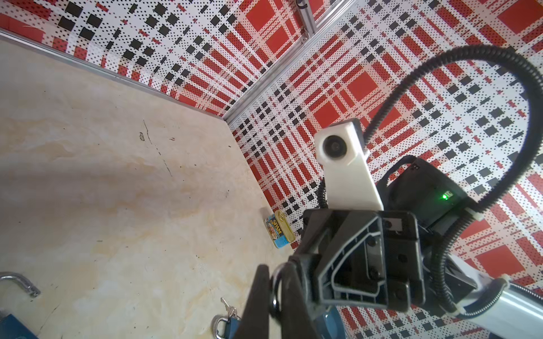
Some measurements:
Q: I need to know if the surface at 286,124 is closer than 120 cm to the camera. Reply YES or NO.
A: YES
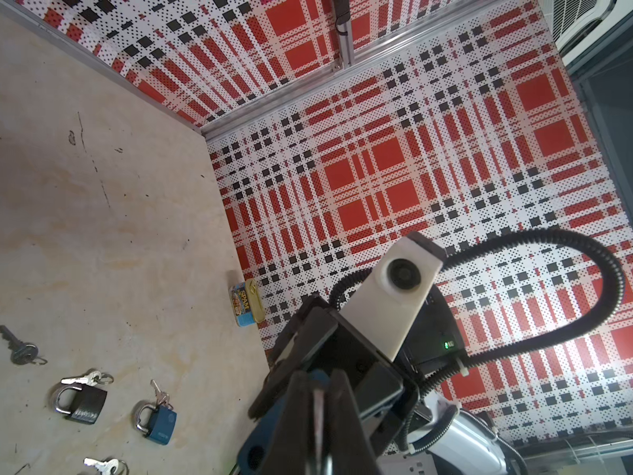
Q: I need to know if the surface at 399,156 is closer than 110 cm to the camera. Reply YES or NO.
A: YES
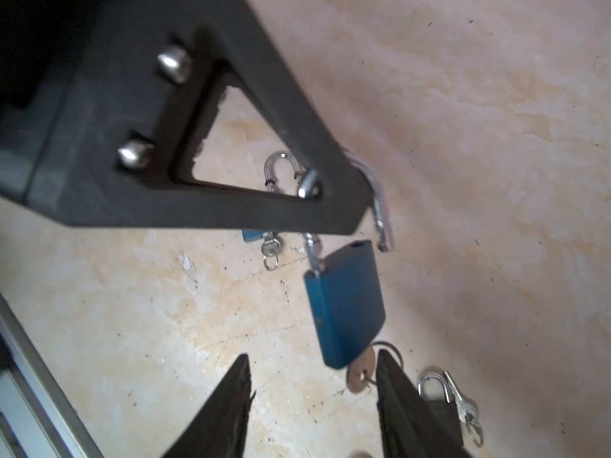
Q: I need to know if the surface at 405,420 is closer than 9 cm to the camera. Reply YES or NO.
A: YES
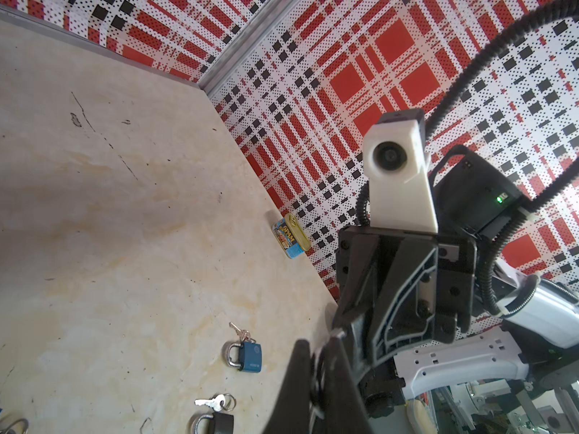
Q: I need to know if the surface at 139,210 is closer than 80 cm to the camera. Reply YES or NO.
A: YES
